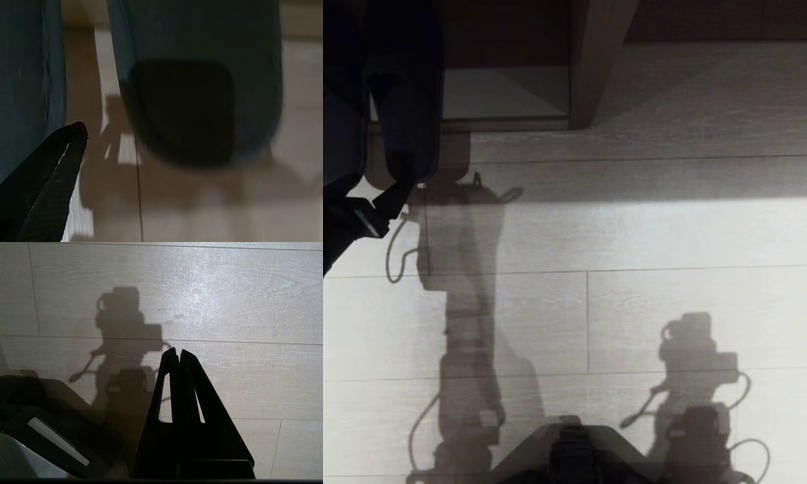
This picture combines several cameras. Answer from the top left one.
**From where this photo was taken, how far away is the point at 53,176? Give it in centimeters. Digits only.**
9.8

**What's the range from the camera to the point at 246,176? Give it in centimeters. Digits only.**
27.9

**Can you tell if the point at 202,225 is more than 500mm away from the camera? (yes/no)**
No.

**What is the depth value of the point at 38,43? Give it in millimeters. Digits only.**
157

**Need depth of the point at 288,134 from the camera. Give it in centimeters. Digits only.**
29.3

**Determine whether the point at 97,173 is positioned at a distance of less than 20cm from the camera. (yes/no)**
No.

